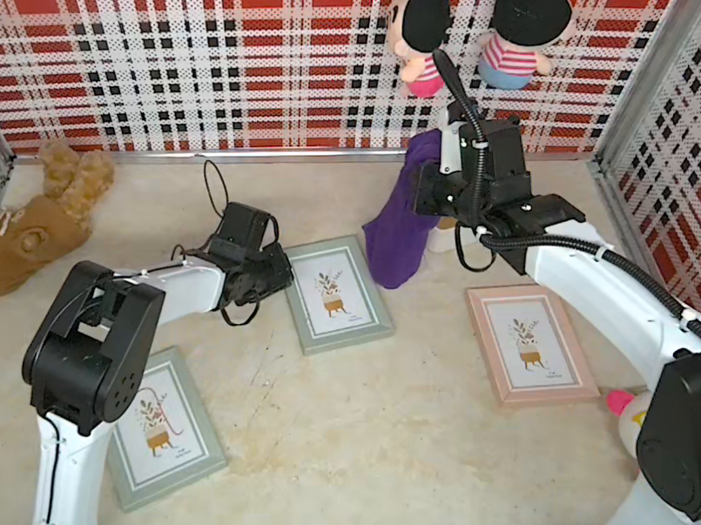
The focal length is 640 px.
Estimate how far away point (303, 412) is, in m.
0.91
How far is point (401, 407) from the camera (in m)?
0.92
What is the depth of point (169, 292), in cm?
64.8
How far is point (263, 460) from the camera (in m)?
0.87
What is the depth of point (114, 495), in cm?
82.8
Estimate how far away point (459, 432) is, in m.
0.90
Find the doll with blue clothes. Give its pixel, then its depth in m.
(527, 15), 0.939 m
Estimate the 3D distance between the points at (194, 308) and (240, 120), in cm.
59.5
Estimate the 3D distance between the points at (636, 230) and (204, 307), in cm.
86.8
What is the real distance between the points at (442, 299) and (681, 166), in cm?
46.5
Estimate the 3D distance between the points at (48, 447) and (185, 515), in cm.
30.4
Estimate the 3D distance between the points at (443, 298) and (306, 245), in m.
0.24
